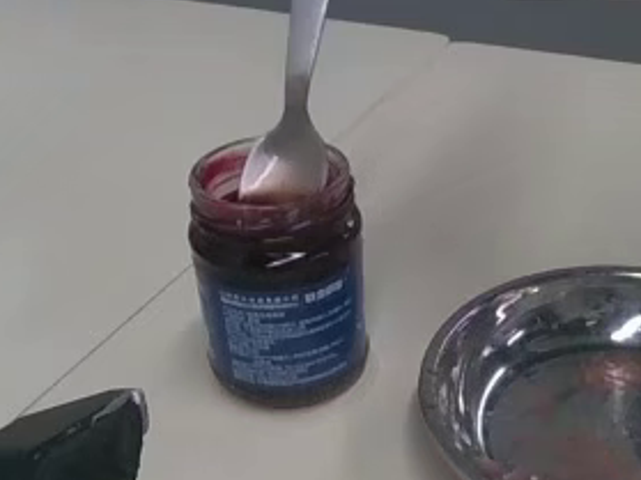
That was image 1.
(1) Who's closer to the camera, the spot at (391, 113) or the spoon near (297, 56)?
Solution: The spoon near (297, 56).
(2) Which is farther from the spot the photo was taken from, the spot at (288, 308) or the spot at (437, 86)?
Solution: The spot at (437, 86).
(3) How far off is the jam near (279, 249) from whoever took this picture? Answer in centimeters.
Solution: 27.7cm.
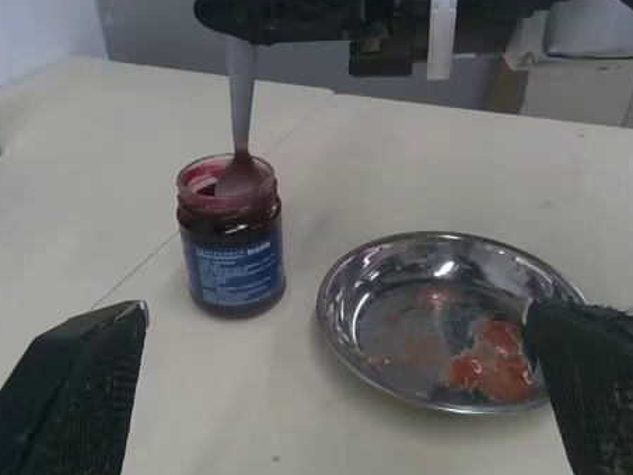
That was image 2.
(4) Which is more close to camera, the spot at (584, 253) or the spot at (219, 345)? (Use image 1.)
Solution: The spot at (219, 345).
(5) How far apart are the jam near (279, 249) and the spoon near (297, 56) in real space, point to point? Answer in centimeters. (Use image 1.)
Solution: 5.8cm.
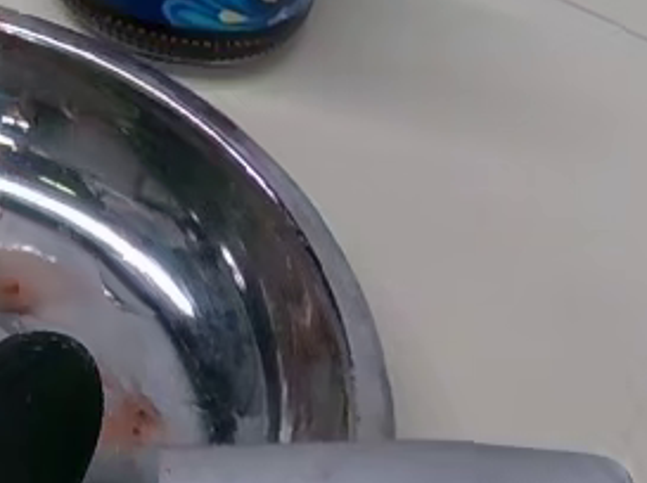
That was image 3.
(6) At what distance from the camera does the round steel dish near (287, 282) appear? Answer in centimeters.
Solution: 14.4cm.
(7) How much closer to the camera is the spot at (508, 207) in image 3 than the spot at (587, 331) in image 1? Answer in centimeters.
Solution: 10.9cm.
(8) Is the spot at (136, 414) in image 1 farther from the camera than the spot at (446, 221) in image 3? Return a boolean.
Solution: False
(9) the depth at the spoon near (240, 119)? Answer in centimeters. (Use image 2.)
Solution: 28.1cm.
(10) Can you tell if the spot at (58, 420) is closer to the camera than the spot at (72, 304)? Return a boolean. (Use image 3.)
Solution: True
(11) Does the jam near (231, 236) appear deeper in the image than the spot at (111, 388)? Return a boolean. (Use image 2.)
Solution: True
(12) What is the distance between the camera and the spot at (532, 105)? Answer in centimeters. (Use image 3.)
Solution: 23.9cm.
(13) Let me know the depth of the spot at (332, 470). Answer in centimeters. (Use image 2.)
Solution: 23.1cm.
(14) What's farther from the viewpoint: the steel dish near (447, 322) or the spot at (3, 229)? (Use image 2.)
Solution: The spot at (3, 229).
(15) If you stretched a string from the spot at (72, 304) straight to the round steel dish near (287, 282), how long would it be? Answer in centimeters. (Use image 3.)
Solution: 3.9cm.
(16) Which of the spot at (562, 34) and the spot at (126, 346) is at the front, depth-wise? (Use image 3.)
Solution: The spot at (126, 346).
